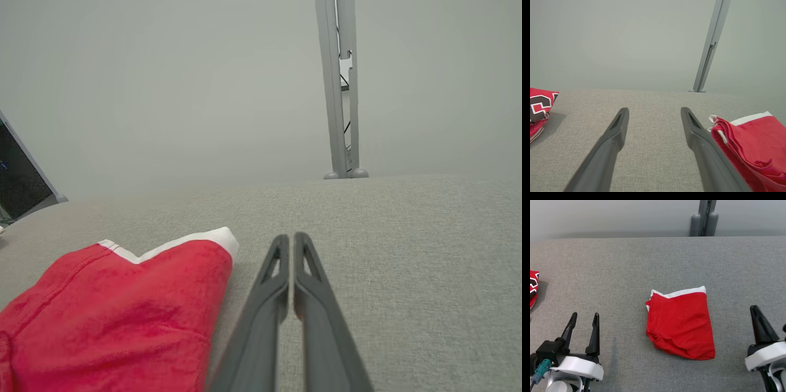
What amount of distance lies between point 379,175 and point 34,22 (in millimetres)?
914

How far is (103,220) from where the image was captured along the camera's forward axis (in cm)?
42.5

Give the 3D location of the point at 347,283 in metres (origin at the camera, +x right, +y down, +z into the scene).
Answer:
(0.069, 0.070, 0.206)

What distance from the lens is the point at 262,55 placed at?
594 millimetres

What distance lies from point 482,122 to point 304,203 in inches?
18.76

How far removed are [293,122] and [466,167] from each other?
416 millimetres

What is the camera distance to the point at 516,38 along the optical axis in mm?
441

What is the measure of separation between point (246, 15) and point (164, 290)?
0.573 metres

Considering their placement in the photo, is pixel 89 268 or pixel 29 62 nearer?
pixel 89 268

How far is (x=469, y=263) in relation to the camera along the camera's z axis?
19.4 cm

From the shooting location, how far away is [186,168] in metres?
0.805

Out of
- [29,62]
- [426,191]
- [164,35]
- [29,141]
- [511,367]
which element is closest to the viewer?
[511,367]

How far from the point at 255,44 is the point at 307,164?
0.945ft

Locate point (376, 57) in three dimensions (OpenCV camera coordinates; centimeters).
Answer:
(22.9, -27.5, 53.5)

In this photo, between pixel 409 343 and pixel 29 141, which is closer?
pixel 409 343

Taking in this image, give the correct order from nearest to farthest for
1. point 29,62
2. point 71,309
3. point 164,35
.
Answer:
point 71,309
point 164,35
point 29,62

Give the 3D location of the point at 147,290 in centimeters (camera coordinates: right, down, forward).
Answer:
(-7.4, 6.2, 17.9)

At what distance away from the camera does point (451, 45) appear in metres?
0.482

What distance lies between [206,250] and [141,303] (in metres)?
0.057

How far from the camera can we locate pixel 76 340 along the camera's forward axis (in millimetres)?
167

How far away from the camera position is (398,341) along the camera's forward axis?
157 mm

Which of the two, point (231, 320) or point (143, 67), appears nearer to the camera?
point (231, 320)

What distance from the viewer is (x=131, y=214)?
0.423 m
